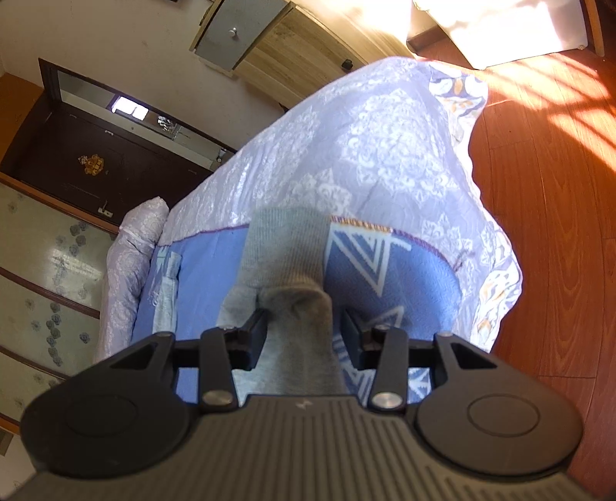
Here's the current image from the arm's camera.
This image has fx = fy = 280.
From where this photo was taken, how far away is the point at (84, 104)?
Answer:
186.7 centimetres.
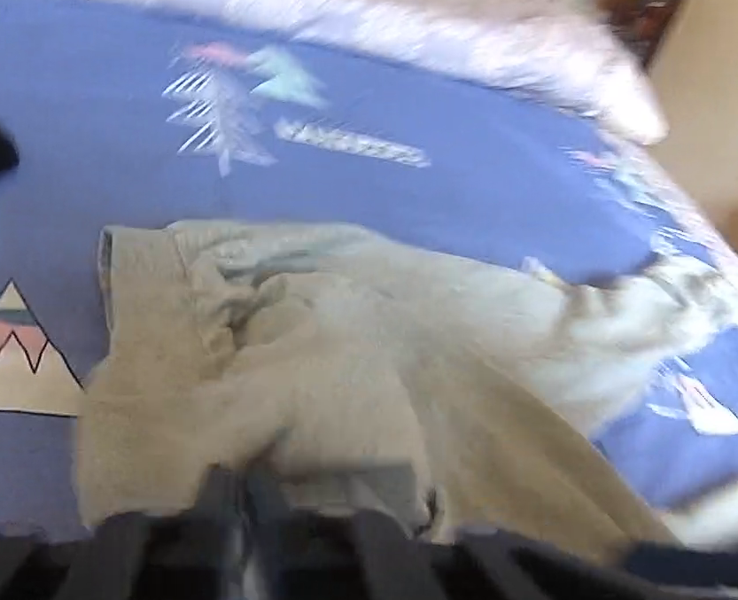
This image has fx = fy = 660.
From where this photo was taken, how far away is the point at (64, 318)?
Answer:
34.0 centimetres.
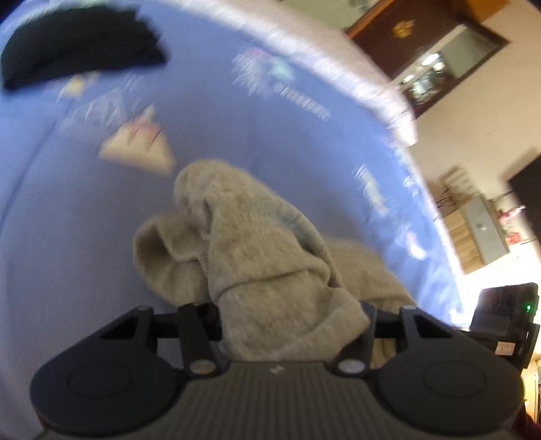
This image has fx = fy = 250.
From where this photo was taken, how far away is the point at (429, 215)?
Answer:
71.3 centimetres.
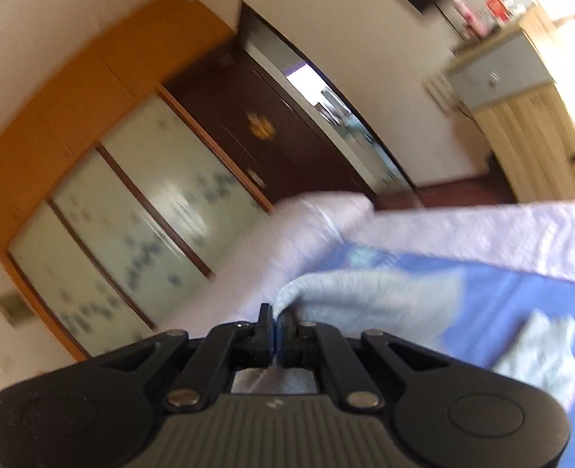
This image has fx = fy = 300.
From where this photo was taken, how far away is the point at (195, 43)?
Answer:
209.0 centimetres.
